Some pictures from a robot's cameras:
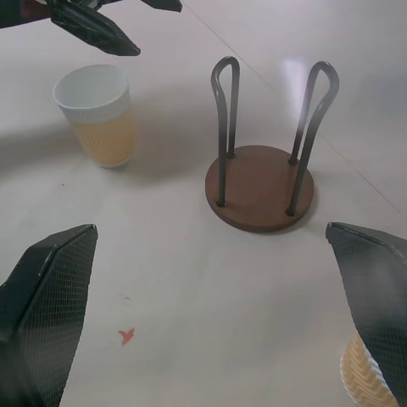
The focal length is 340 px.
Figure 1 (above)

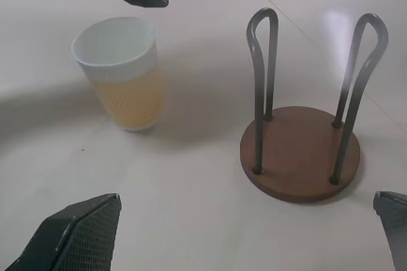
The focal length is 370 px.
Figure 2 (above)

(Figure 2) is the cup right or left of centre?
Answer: left
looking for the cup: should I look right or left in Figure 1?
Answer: left
